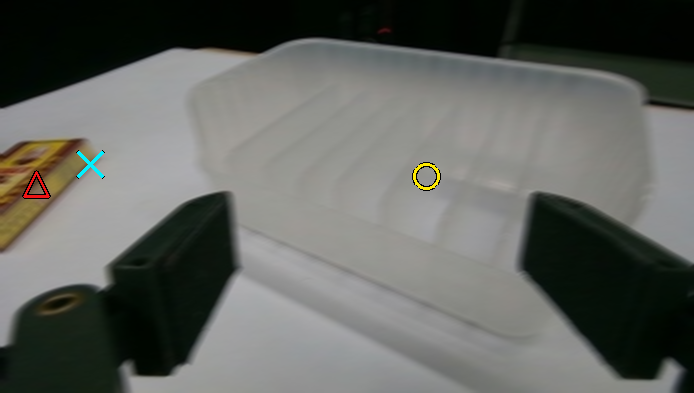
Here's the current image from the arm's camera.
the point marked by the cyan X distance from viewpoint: 32.5cm
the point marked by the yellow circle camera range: 22.0cm
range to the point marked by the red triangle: 26.7cm
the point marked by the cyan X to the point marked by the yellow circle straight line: 30.4cm
